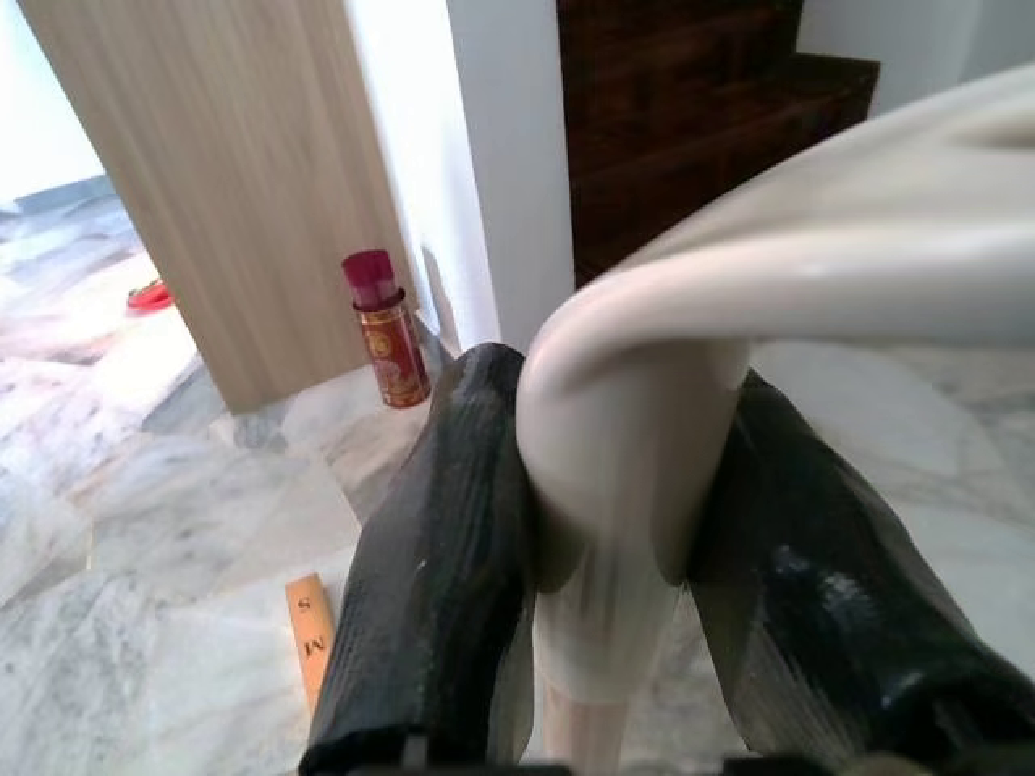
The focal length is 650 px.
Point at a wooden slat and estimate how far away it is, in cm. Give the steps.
Location: (223, 112)
Edge pixels: (130, 213), (364, 91)
Size in pixels = √((364 − 130)² + (213 − 91)²) = 264 px
Actual size ≈ 46.6 cm
Distance from the camera = focal length × actual size / size in pixels = 650 × 46.6 / 264 = 114.7 cm
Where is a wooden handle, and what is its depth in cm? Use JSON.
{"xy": [308, 598], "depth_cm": 94.9}
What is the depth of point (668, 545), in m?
0.076
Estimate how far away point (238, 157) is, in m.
1.159
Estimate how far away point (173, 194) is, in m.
1.139
